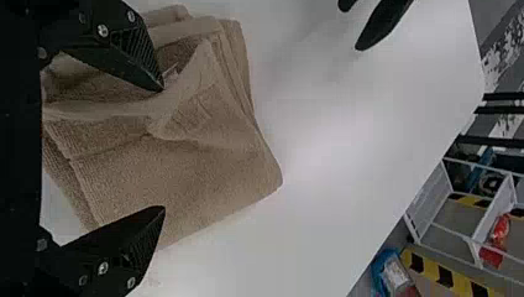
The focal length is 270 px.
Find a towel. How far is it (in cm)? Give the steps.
Position in the image: (146, 149)
Edges: (53, 180), (248, 84)
Span in pixels = √((248 − 53)² + (180 − 84)²) = 217 px
Actual span ≈ 18.9 cm
Distance from the camera = focal length × actual span ÷ span in pixels = 270 × 18.9 ÷ 217 = 23.5 cm
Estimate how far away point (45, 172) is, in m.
0.22
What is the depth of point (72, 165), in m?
0.20
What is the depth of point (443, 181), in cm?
207.6
